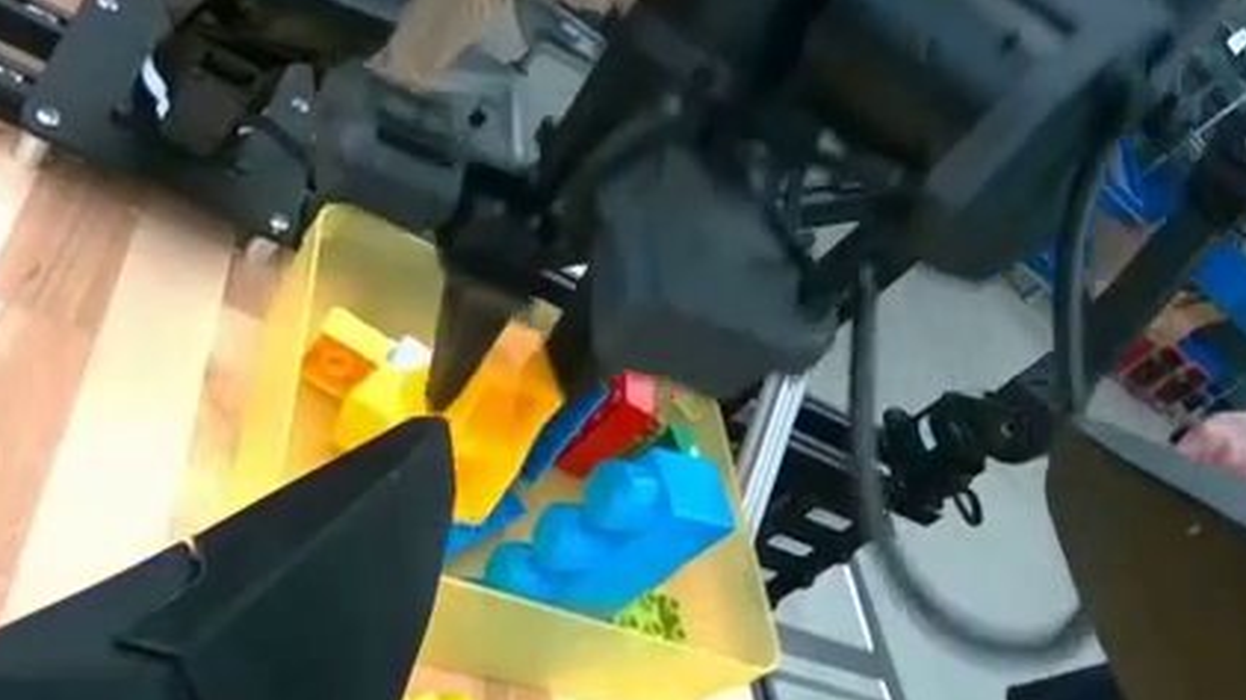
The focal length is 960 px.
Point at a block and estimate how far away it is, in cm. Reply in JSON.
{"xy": [615, 541], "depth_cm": 37.6}
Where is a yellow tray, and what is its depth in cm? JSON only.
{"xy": [364, 267], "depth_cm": 47.4}
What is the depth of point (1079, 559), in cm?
10.0
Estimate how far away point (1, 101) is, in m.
0.422
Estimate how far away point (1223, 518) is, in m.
0.078
